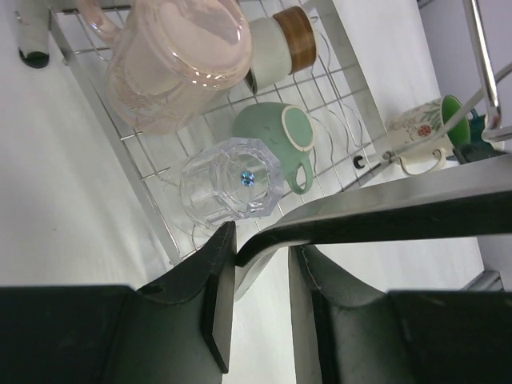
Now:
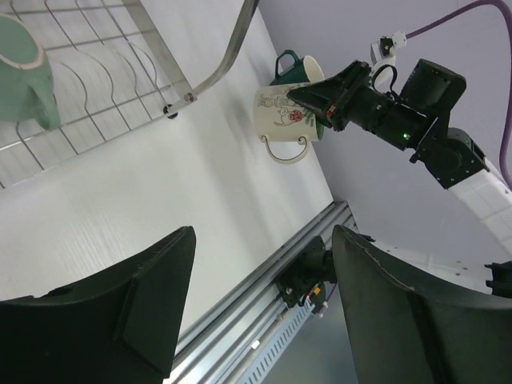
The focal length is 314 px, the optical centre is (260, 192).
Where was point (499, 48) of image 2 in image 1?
out of view
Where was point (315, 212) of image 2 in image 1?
[464, 281]
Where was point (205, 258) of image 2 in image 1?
hidden
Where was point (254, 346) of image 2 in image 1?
out of view
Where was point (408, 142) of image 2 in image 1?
moved
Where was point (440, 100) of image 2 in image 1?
moved
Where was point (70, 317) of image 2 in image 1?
on the gripper
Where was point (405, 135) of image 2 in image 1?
moved
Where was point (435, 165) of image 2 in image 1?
moved
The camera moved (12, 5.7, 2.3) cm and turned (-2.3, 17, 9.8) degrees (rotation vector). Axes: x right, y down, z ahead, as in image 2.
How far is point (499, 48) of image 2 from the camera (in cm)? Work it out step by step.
Match in image 1: out of view, so can't triangulate
Depth ≈ 61.8 cm
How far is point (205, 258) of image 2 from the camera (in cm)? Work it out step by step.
Match in image 1: hidden, so can't triangulate
Depth ≈ 49.6 cm
